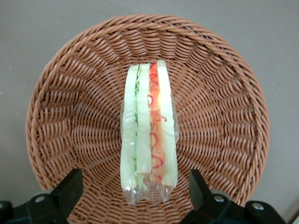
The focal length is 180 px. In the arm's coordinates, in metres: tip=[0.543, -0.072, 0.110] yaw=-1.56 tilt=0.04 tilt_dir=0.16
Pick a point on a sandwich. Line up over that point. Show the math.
Sandwich: at (148, 126)
Where the gripper would land: (137, 172)
Gap right in the image ~ 0.010 m
Gap up in the image ~ 0.040 m
Image right, in the arm's axes = (cos(yaw), sin(yaw)) = (cos(-1.56), sin(-1.56)) = (0.011, -1.000)
Image up, in the arm's axes = (-sin(yaw), cos(yaw)) = (1.000, 0.011)
Move = gap right * image right + gap up * image up = 0.010 * (0.011, -1.000) + 0.040 * (1.000, 0.011) = (0.040, -0.010) m
New position = tip + move = (0.543, -0.072) + (0.040, -0.010) = (0.583, -0.082) m
Length of the move = sqrt(0.040**2 + (-0.010)**2) = 0.041 m
Already lined up (within 0.02 m)? 0.041 >= 0.02, so no
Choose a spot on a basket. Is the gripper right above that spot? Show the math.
Basket: at (224, 121)
Where the gripper would land: (137, 172)
Gap right in the image ~ 0.116 m
Gap up in the image ~ 0.029 m
Image right, in the arm's axes = (cos(yaw), sin(yaw)) = (cos(-1.56), sin(-1.56)) = (0.011, -1.000)
Image up, in the arm's axes = (-sin(yaw), cos(yaw)) = (1.000, 0.011)
Move = gap right * image right + gap up * image up = 0.116 * (0.011, -1.000) + 0.029 * (1.000, 0.011) = (0.030, -0.116) m
New position = tip + move = (0.543, -0.072) + (0.030, -0.116) = (0.573, -0.188) m
Length of the move = sqrt(0.030**2 + (-0.116)**2) = 0.120 m
Lined up (within 0.02 m)? 0.120 >= 0.02, so no
